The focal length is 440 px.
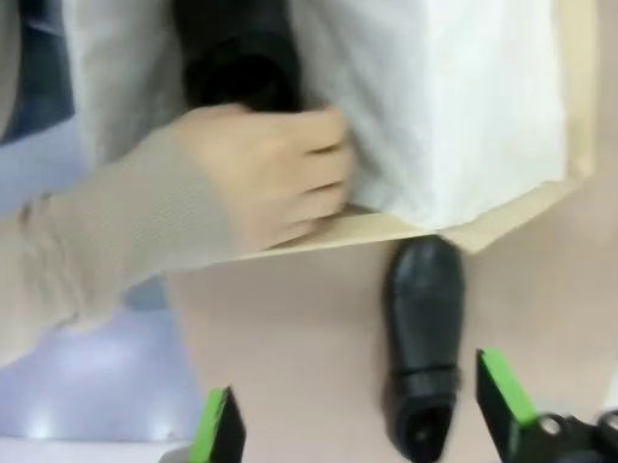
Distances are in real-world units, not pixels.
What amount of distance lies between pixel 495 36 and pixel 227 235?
22.8 cm

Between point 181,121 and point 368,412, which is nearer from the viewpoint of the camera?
point 181,121

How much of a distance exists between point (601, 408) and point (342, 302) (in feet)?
1.730

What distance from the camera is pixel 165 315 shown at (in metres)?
1.485

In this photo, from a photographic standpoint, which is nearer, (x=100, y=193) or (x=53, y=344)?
(x=100, y=193)

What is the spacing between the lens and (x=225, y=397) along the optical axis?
0.391ft

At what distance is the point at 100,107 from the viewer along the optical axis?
24.1 centimetres

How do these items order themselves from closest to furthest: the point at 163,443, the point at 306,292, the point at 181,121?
the point at 181,121 < the point at 306,292 < the point at 163,443

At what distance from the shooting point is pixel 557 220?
43.0 centimetres

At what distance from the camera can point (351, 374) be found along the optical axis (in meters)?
0.480

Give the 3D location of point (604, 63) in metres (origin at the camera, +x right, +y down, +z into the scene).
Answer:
(0.310, -0.180, 0.365)

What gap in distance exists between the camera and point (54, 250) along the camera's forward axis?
7.56 inches

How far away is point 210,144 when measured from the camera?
0.222 m

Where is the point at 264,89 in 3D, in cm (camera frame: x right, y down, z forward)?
(-3.1, -9.7, 29.0)

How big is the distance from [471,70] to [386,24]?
0.065 m

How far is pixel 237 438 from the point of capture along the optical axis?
0.389 feet

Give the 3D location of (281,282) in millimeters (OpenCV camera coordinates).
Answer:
(-27, 50, 426)

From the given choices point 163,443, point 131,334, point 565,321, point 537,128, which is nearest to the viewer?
point 537,128

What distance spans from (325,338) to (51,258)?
32.0 cm

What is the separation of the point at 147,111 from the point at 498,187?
0.878ft

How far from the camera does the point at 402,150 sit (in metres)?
0.266

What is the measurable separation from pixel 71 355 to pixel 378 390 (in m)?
1.508

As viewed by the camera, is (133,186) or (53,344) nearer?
(133,186)
